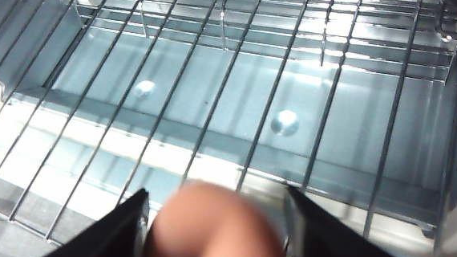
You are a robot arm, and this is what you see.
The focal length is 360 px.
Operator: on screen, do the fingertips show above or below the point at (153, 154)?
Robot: below
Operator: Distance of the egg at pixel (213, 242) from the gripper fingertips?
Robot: around 37 mm
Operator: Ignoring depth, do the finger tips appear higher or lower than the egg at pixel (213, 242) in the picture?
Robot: higher
